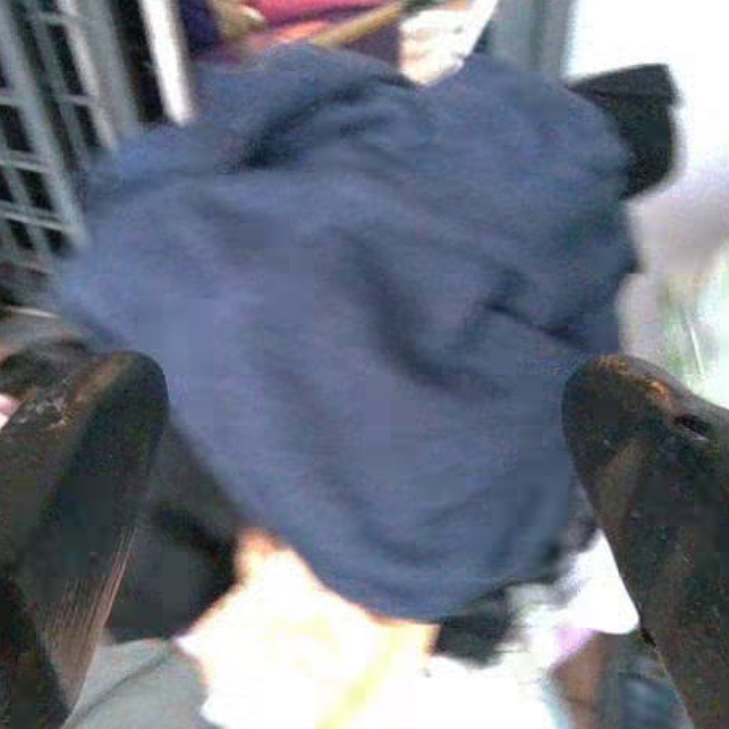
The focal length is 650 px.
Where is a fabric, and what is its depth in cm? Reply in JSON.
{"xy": [366, 269], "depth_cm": 20.3}
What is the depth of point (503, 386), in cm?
20.0
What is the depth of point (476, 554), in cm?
22.0
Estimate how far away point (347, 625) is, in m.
0.264
